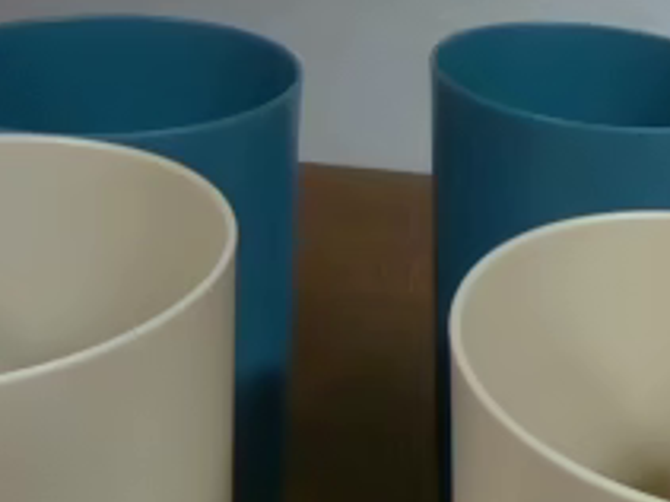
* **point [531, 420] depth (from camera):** 19 centimetres.
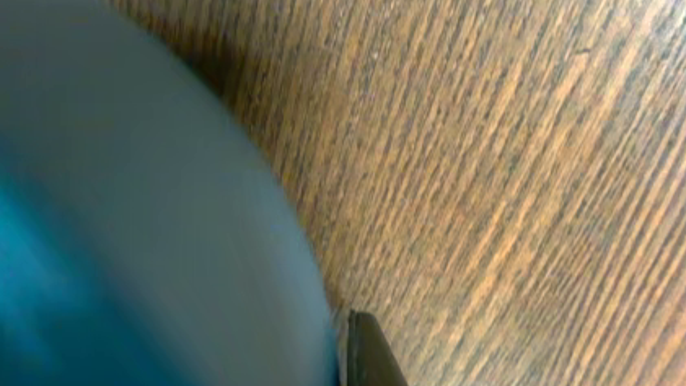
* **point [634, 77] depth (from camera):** 9 centimetres.
